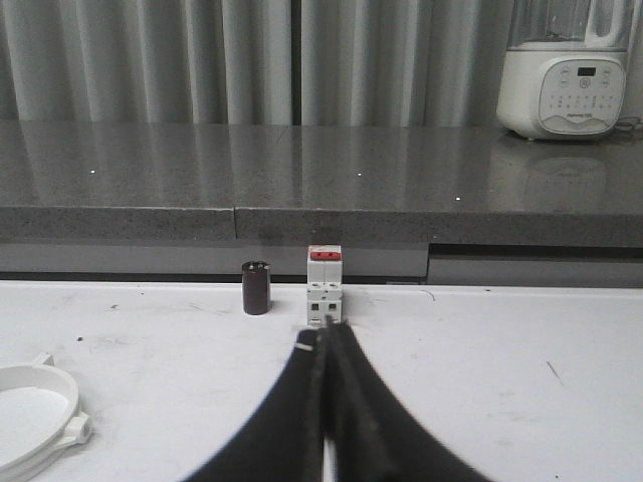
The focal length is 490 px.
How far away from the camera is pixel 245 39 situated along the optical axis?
1.115 m

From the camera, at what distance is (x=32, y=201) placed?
1.923 feet

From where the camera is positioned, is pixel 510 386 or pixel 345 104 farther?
pixel 345 104

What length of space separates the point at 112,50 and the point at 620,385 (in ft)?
3.808

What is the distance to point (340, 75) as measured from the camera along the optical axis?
1.156 m

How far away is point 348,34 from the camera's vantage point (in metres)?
1.115

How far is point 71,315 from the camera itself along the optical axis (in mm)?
527

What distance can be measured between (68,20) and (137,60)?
0.179 metres

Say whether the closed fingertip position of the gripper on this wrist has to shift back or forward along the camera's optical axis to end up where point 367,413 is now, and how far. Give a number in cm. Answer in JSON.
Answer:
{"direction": "back", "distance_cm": 4.0}

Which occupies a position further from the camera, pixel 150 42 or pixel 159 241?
pixel 150 42

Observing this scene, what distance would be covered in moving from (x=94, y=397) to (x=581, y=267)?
53.4cm

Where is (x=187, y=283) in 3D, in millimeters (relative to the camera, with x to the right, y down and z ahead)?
(-157, 65, 595)

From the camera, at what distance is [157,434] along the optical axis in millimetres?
370

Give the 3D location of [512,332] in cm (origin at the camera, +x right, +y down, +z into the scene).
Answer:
(19.6, 10.4, 50.1)

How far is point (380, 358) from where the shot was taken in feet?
1.504

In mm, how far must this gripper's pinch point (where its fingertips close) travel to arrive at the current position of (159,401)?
335

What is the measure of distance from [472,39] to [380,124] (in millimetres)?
268

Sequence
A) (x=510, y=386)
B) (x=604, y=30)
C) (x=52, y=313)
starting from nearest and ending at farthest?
(x=510, y=386) < (x=52, y=313) < (x=604, y=30)

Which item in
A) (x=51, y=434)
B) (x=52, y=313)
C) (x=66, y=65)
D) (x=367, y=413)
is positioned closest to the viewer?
(x=367, y=413)

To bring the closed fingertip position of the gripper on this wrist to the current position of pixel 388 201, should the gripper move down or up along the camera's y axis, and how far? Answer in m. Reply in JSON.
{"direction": "up", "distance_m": 0.066}

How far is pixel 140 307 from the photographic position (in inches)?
21.32

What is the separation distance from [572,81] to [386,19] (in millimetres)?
427

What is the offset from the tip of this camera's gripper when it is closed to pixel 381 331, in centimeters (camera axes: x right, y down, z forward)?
(6.1, 7.2, 38.3)

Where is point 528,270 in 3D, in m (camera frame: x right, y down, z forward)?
(0.251, 0.049, 0.594)

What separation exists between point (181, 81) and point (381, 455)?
1215 mm

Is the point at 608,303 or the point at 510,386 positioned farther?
the point at 608,303

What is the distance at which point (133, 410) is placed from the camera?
1.295 feet
